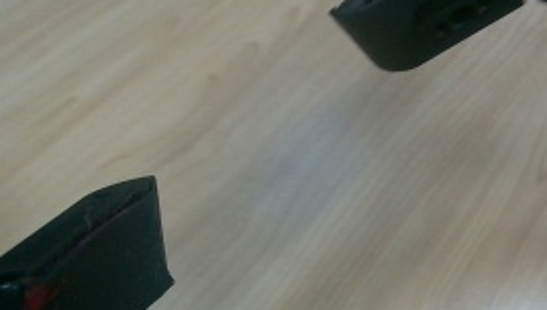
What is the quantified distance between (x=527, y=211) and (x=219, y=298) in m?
0.192

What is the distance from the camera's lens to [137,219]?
0.082m

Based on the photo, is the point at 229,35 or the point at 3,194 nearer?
the point at 3,194

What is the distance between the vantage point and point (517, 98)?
0.982ft

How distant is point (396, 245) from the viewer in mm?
250

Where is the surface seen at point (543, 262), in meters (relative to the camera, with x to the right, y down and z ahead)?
(0.159, 0.063, 0.238)

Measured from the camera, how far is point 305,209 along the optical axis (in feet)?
0.874

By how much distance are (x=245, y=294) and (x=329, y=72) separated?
0.549ft

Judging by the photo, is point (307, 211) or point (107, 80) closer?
point (307, 211)

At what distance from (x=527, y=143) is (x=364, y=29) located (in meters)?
0.234

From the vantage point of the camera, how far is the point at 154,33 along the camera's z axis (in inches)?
13.80

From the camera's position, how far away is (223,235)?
0.857 ft

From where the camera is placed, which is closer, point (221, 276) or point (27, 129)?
point (221, 276)

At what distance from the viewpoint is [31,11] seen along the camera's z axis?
14.56 inches

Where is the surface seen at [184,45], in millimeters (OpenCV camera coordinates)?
(-64, -80, 342)

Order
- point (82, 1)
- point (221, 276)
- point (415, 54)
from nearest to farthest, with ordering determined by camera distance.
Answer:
1. point (415, 54)
2. point (221, 276)
3. point (82, 1)

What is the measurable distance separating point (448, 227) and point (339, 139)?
0.293ft

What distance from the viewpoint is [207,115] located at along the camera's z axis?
0.308m

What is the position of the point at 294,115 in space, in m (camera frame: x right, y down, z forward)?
(0.016, -0.027, 0.304)

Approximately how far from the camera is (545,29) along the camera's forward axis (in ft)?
1.091

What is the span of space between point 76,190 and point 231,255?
10.5 centimetres

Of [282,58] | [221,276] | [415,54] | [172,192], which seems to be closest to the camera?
[415,54]
